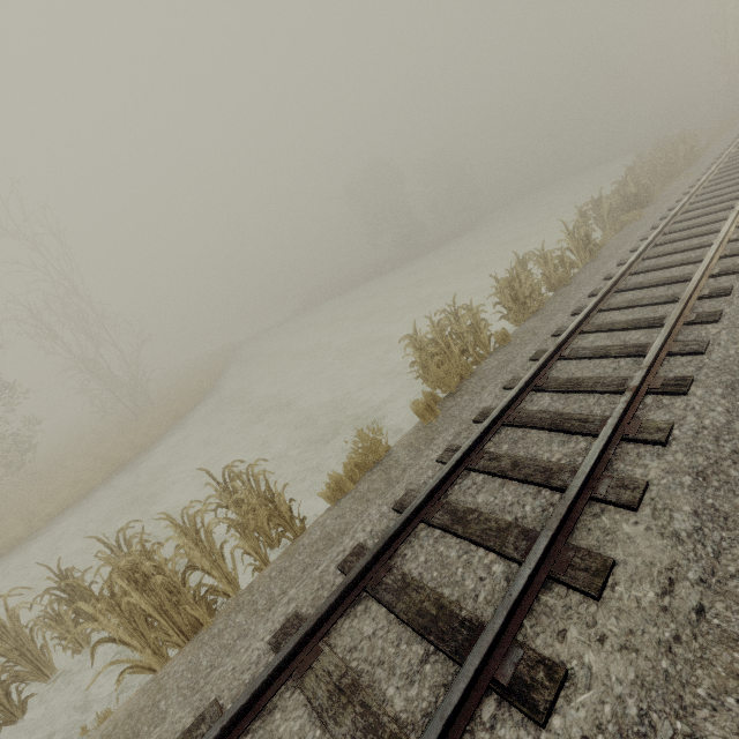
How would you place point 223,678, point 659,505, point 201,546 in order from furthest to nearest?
point 201,546, point 223,678, point 659,505

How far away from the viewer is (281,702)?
3.29 meters

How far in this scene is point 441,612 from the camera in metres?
3.33

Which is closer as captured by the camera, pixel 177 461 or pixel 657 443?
pixel 657 443

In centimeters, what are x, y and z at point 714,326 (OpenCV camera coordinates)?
(512, -64, 549)

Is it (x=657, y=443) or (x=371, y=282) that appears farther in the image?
(x=371, y=282)

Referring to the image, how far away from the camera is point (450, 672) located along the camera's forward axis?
2.93 meters

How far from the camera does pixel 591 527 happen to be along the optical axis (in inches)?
138

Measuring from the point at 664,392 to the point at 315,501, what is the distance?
6165 mm

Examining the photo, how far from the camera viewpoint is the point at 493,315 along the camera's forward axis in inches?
527

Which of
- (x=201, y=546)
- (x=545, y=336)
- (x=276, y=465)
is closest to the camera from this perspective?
(x=201, y=546)

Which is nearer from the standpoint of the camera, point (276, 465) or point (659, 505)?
point (659, 505)

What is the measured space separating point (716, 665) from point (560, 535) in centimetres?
121

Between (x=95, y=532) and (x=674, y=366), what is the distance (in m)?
14.5

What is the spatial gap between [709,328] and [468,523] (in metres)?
4.80

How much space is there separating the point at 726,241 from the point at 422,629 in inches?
386

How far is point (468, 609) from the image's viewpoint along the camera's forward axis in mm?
3309

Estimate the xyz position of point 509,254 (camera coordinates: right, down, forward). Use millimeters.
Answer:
(8525, -6982, 22453)

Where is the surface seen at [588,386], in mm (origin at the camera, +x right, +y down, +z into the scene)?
(3206, 245, 5414)

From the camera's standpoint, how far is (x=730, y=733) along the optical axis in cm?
216

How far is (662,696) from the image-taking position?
93.7 inches
